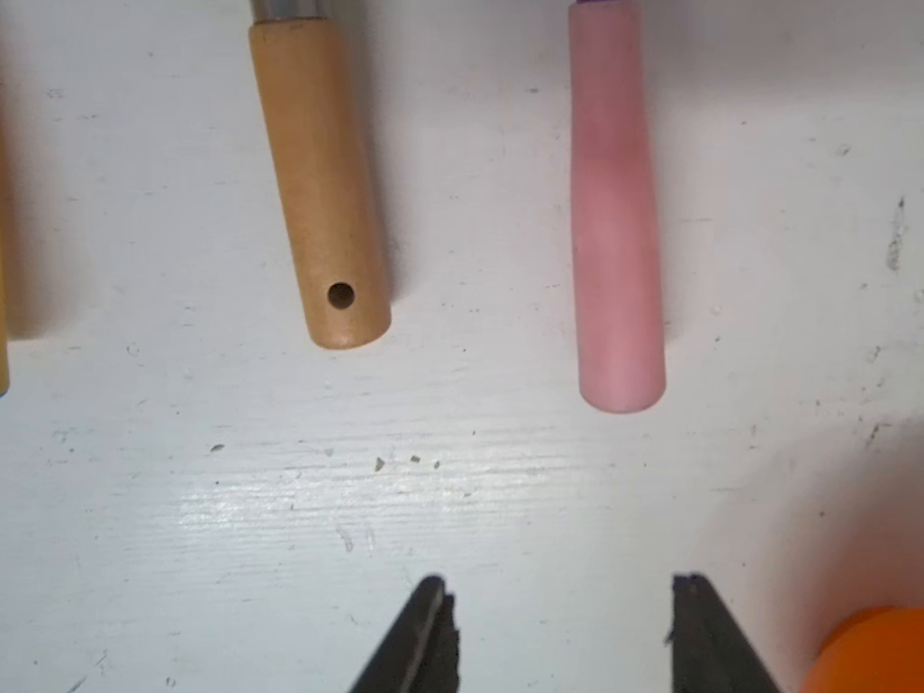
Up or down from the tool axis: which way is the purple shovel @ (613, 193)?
up
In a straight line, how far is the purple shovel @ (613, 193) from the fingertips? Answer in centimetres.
9.0
